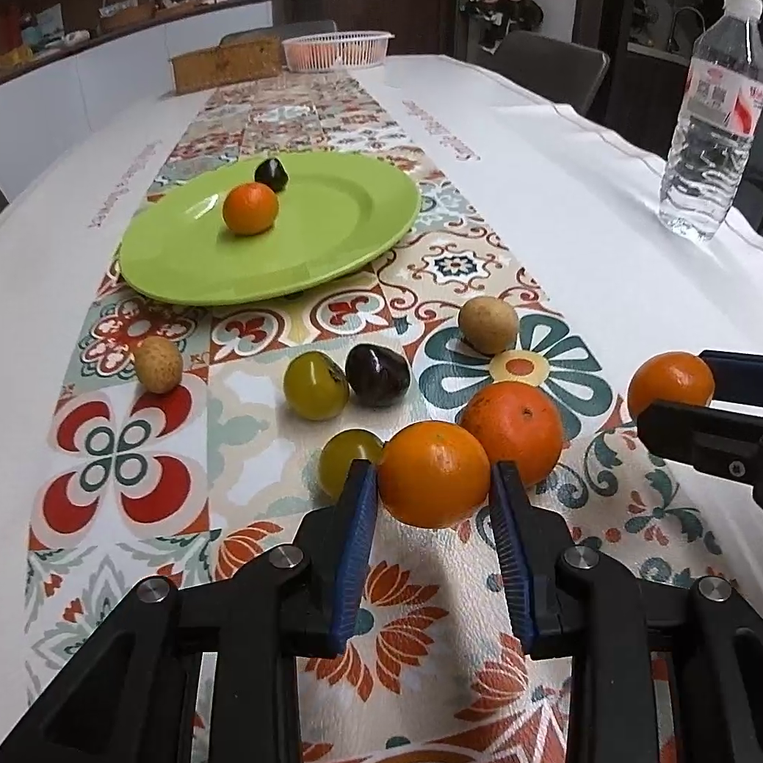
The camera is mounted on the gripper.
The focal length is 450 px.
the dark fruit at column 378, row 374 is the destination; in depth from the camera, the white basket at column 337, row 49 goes closer
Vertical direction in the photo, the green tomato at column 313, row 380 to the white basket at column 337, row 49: up.
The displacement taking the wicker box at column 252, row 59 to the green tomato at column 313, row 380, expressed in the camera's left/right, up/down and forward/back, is 35.4 centimeters to the right, 67.3 centimeters down and 61.3 centimeters back.
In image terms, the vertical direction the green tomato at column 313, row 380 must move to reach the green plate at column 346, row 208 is up.
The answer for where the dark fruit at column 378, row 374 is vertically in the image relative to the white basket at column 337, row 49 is down.
